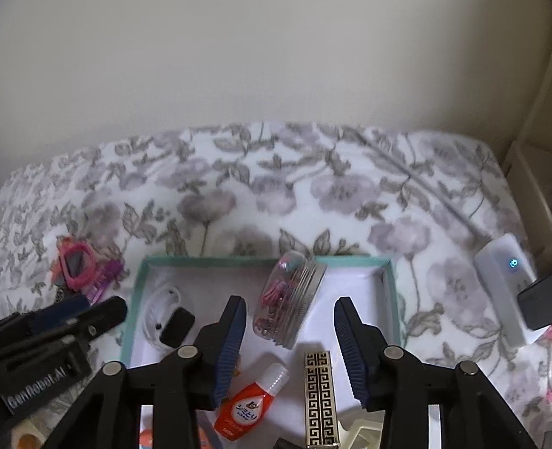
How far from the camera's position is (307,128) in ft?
1.143

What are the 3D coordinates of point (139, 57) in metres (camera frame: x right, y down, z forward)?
(-0.214, -0.259, 0.305)

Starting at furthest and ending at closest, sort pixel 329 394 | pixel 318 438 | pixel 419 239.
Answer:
1. pixel 419 239
2. pixel 329 394
3. pixel 318 438

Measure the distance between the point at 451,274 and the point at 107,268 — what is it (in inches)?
14.66

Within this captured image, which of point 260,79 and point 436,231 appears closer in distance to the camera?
point 436,231

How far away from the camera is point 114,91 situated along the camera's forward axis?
351mm

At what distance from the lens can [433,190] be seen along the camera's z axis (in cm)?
26.8

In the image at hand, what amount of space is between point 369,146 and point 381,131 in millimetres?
44

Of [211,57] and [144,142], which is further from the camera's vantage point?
[144,142]

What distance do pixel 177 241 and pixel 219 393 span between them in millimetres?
230

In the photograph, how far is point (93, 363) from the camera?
8.03 inches

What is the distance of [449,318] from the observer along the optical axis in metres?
0.191

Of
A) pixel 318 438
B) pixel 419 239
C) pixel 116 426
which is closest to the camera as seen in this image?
pixel 116 426

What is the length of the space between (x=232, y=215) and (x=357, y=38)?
276mm

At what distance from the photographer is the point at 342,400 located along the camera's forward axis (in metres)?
0.169

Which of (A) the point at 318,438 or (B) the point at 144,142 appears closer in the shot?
(A) the point at 318,438

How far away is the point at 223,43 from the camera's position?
290 millimetres

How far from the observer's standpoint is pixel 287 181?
29.9cm

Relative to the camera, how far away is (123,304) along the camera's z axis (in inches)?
5.84

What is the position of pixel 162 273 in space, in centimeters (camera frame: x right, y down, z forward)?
(-11.7, 4.9, 24.7)

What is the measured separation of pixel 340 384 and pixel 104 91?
543 mm

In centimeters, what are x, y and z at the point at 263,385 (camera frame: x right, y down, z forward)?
(-1.0, 11.9, 16.8)

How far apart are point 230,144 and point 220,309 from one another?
22.6cm
